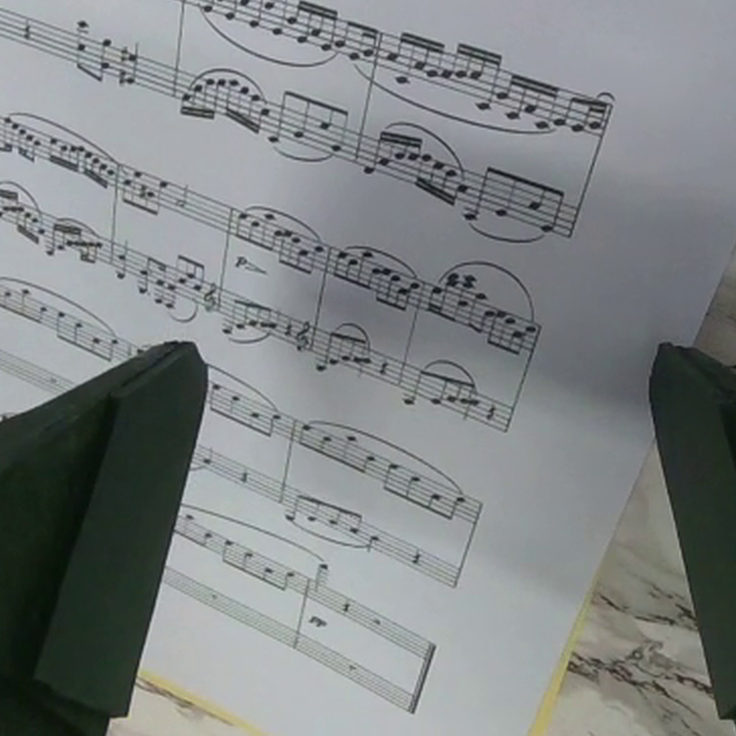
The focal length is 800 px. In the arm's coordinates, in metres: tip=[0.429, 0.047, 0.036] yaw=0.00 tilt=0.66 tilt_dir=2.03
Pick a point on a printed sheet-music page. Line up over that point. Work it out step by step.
Printed sheet-music page: at (377, 83)
Going straight down, the gripper lands at: (457, 330)
Error right in the picture ≈ -0.016 m
Error up in the picture ≈ 0.050 m
Picture right, in the arm's axes = (cos(yaw), sin(yaw)) = (cos(0.00), sin(0.00)) = (1.000, 0.000)
Picture up, in the arm's axes = (-sin(yaw), cos(yaw)) = (0.000, 1.000)
Move = error right * picture right + error up * picture up = -0.016 * (1.000, 0.000) + 0.050 * (0.000, 1.000) = (-0.016, 0.050) m
Target = tip + move = (0.429, 0.047) + (-0.016, 0.050) = (0.413, 0.097) m
Distance to move = sqrt((-0.016)^2 + 0.050^2) = 0.052 m
Already lined up (within 0.02 m)? 0.052 >= 0.02, so no
